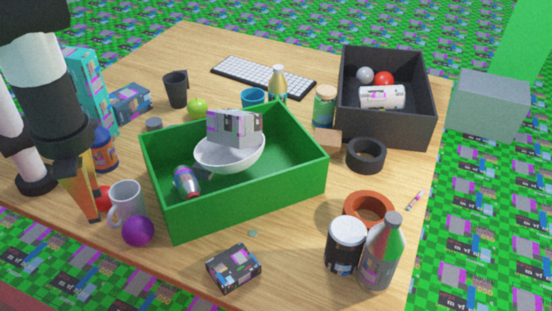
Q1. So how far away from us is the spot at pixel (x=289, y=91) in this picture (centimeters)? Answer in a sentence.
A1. Along the camera's viewing axis, the spot at pixel (x=289, y=91) is 129.7 cm out.

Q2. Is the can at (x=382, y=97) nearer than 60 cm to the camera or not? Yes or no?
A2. no

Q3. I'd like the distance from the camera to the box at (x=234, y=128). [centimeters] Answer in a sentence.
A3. The image puts the box at (x=234, y=128) at a depth of 89.3 cm.

